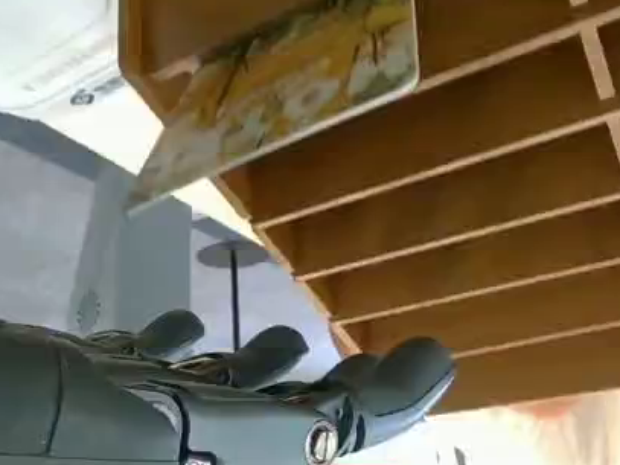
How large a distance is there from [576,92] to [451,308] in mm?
94

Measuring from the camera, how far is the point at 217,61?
15.2 cm

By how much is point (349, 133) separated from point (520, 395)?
117mm

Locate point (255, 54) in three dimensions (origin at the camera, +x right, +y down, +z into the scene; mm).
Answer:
(-12, -40, 144)

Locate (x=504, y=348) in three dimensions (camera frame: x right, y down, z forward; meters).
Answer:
(0.069, 0.041, 0.245)

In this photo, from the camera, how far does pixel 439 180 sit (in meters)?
0.198

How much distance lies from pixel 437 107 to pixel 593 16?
0.154ft

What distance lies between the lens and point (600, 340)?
0.764ft

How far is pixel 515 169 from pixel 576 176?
1.6 centimetres

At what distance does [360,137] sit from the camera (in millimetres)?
187

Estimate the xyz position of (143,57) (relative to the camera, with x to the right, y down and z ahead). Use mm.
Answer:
(-43, -45, 164)

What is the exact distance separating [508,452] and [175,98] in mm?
576

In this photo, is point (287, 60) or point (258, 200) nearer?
point (287, 60)

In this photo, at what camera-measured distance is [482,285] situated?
0.207 meters

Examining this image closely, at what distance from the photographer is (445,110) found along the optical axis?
17.8 cm

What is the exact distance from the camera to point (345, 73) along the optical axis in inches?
4.32

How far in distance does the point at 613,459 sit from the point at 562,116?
23.06 inches

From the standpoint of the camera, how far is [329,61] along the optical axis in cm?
11.7

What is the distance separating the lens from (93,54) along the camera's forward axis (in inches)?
8.45
